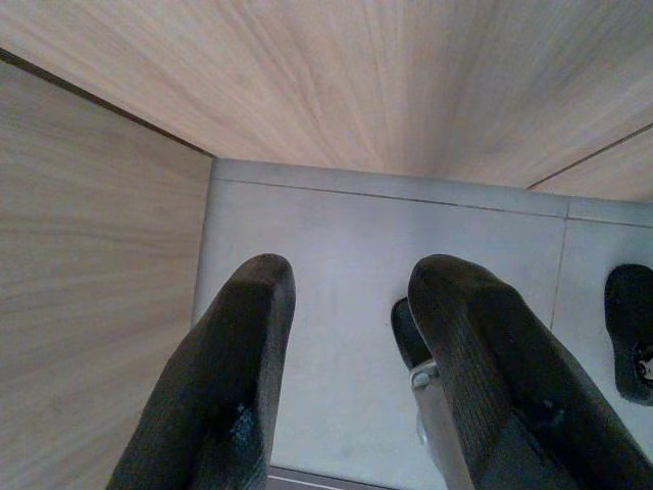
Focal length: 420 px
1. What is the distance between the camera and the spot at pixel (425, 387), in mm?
391 mm
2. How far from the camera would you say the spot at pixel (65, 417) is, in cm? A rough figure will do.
45 cm
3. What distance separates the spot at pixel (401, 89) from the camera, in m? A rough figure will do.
0.28 m
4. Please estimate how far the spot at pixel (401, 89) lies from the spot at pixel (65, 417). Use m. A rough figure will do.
0.49 m
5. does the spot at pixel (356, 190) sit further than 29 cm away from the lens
Yes
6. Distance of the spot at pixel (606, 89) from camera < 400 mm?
Yes
